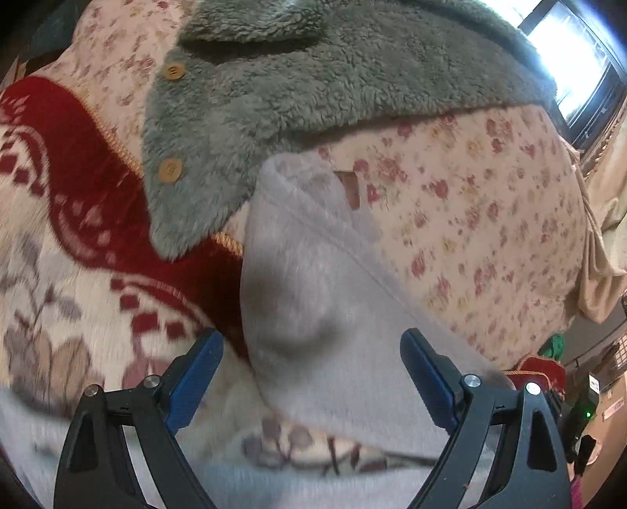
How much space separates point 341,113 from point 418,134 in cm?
12.0

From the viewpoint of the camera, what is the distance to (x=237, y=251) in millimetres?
258

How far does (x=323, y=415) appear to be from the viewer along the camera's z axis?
21.4cm

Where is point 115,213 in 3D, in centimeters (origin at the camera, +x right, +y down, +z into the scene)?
(-22.4, -5.7, 20.2)

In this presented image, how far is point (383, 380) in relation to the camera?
237mm

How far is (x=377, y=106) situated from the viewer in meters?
0.207

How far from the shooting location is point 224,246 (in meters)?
0.253

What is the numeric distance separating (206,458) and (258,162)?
0.880ft

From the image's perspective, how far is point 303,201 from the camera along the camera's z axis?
19.8cm

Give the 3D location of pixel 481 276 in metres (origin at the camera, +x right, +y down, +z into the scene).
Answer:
(0.284, 0.022, 0.331)

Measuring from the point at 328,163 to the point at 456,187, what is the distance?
0.182 meters

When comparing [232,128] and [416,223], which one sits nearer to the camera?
[232,128]

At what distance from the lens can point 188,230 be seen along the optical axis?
221 millimetres

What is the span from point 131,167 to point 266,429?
1.016 ft

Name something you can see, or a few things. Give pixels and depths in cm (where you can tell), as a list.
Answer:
- floral sheet (490,219): 29.6 cm
- bright window (568,59)
- grey-green fleece jacket (282,86): 17.8 cm

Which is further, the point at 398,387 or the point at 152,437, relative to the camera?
the point at 398,387

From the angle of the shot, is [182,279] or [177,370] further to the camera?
[182,279]

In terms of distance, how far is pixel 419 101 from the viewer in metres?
0.203
